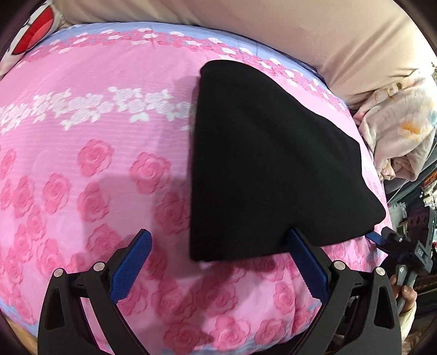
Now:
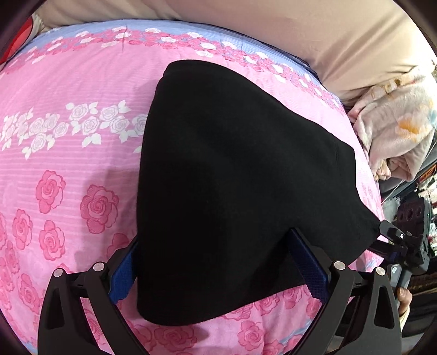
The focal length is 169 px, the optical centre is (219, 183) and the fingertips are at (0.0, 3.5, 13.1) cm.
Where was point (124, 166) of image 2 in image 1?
[173, 140]
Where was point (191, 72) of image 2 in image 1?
[228, 70]
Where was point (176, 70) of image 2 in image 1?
[214, 68]
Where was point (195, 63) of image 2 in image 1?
[229, 63]
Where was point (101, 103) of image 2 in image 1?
[145, 89]
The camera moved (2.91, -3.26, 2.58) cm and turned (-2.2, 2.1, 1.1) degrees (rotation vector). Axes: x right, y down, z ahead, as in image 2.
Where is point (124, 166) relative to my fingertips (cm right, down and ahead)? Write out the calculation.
Match in image 1: (173, 140)
Lens distortion: too large to triangulate
Depth ≈ 12.5 cm
Right of the camera ≈ -7.9 cm
Down from the camera ≈ -1.4 cm
Offset = (right, down, depth) - fingertips = (-7.9, -1.4, 12.5) - (0.0, 3.5, 13.1) = (-7.9, -4.9, -0.6) cm
Between the fingers? no
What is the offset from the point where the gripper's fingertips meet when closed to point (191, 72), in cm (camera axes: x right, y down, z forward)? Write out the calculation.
Match in image 1: (228, 70)
Lens distortion: too large to triangulate
Depth ≈ 13.2 cm
Right of the camera ≈ -2.5 cm
Down from the camera ≈ -10.3 cm
Offset = (right, down, depth) - fingertips = (-2.5, -10.3, 13.2) - (0.0, 3.5, 13.1) = (-2.5, -13.8, 0.1) cm
Between the fingers? no
